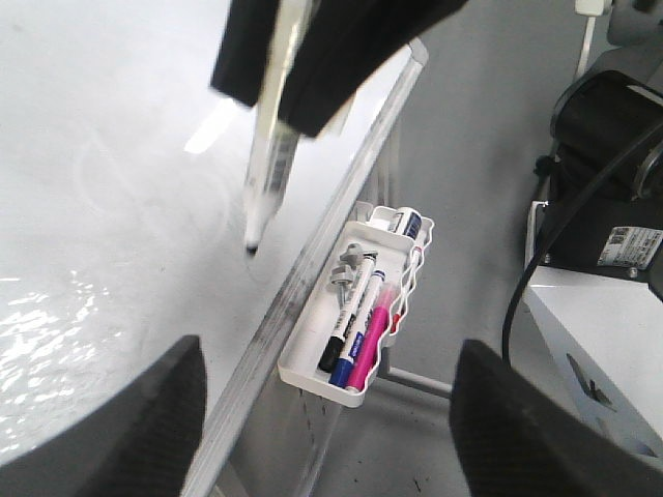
Operator: Looking at the gripper, is the marker at pixel <353, 342> off to its left or its right?
Robot: right
Operator: The marker at pixel <353, 342>: how far in front of the fingers, along the direction the hand points?
Robot: 322 millimeters
